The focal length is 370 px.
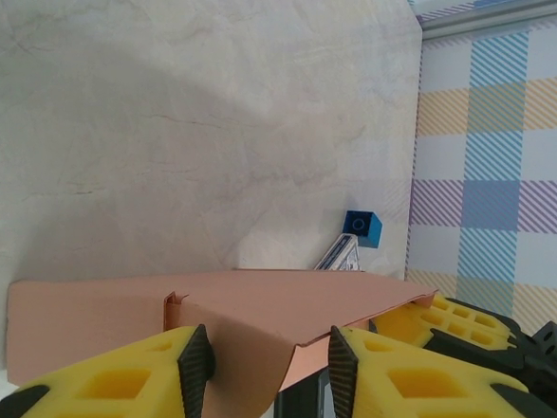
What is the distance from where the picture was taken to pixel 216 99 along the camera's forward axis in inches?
9.94

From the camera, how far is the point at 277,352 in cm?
8.9

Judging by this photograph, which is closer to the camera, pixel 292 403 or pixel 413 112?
pixel 292 403

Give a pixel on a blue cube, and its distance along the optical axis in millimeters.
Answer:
(362, 227), 431 millimeters

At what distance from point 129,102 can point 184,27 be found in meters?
0.066

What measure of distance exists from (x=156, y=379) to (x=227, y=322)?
35 millimetres

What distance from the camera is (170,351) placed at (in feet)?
0.245

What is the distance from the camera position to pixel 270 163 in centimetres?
31.0

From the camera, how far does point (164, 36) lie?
214mm

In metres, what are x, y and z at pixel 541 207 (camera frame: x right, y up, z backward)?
(0.438, 0.003, -0.631)

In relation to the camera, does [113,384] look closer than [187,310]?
Yes

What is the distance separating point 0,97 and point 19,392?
0.137m

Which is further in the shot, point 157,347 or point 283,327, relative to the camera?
point 283,327

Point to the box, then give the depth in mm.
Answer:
(108,314), 123 mm

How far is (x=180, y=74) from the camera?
0.225 meters

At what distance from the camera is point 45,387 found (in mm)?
61

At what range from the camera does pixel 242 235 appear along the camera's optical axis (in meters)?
0.283

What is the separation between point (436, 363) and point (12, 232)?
167 millimetres

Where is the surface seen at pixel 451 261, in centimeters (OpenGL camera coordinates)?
(31.9, -9.6, -69.8)
